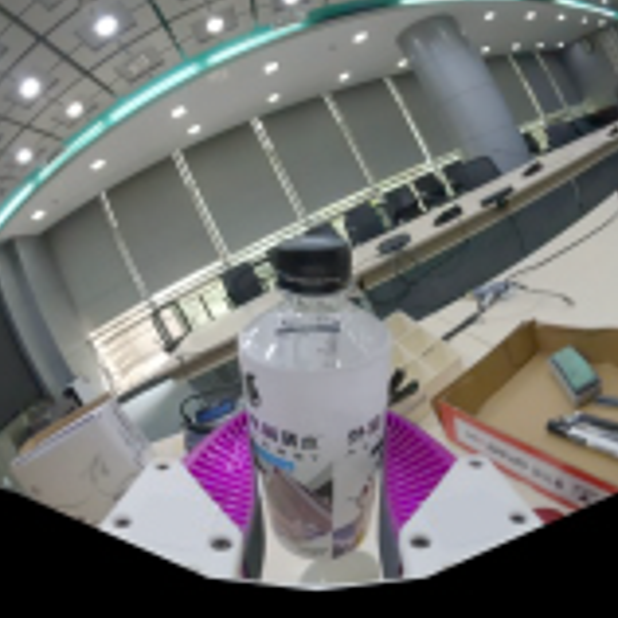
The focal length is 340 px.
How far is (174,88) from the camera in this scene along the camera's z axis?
9.074 feet

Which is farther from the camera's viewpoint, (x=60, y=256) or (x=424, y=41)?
(x=60, y=256)

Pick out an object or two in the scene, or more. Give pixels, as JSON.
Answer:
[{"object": "desk", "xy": [467, 346]}, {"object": "clear bottle", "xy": [310, 412]}]

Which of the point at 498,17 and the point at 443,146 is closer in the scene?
the point at 498,17

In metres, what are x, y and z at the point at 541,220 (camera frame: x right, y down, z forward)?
(2.049, -0.732, 2.420)

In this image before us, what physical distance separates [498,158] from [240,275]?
12.806ft

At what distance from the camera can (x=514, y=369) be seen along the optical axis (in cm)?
46.7

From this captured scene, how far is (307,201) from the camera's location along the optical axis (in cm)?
528.3

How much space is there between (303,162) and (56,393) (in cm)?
514.5

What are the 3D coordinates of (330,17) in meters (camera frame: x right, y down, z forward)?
(0.212, -3.188, 2.724)

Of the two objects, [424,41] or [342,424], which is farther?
[424,41]

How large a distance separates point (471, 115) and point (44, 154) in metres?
5.109

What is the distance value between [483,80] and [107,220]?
587.2cm

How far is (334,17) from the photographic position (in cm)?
272.1

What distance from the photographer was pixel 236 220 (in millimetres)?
5070

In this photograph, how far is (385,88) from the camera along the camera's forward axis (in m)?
5.305

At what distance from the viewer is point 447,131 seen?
13.260 feet

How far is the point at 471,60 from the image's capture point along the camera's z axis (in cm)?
319.6
